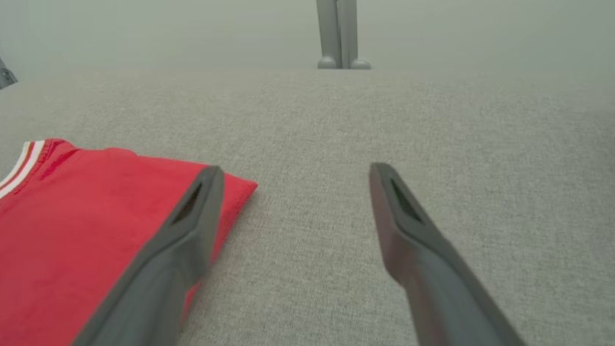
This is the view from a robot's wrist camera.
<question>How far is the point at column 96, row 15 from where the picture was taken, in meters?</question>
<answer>0.824 m</answer>
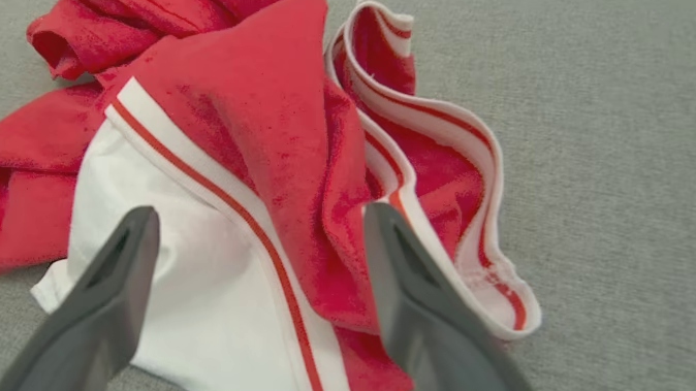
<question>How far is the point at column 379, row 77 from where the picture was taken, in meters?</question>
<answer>0.204 m</answer>
